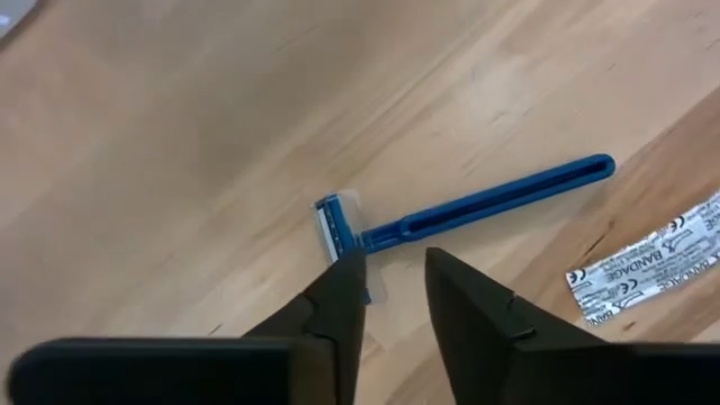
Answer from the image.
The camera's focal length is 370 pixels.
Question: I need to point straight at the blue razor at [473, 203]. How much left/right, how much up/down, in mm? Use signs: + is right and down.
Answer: (33, -8)

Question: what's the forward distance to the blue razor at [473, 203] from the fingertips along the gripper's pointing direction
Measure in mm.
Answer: 38

